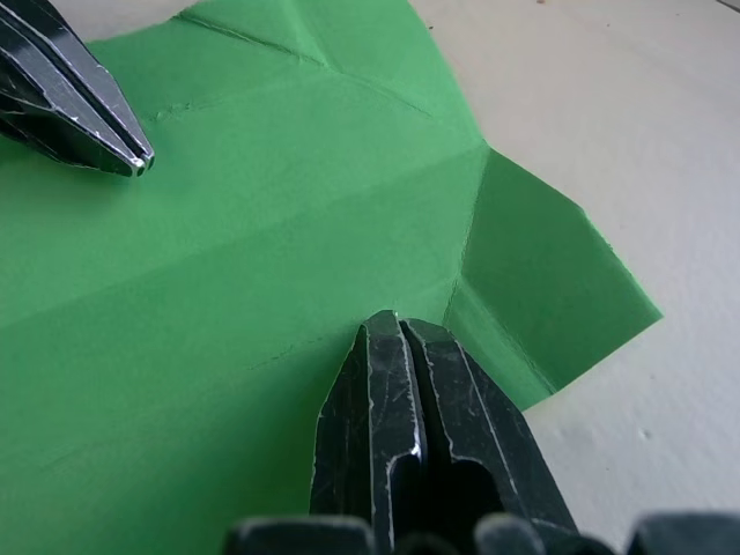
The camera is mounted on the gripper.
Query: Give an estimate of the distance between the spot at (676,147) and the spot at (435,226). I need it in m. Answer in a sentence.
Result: Taking depth into account, the spot at (676,147) and the spot at (435,226) are 0.089 m apart.
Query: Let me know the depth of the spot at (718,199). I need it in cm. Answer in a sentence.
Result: The spot at (718,199) sits 13.2 cm from the camera.
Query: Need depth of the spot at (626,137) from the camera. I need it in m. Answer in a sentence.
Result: In camera coordinates, the spot at (626,137) has a depth of 0.143 m.
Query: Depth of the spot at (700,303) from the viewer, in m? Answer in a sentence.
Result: The z-distance from the camera to the spot at (700,303) is 0.112 m.
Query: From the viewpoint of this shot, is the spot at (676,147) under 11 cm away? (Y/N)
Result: N
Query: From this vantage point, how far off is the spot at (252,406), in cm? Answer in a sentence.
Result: The spot at (252,406) appears at a camera distance of 9.2 cm.
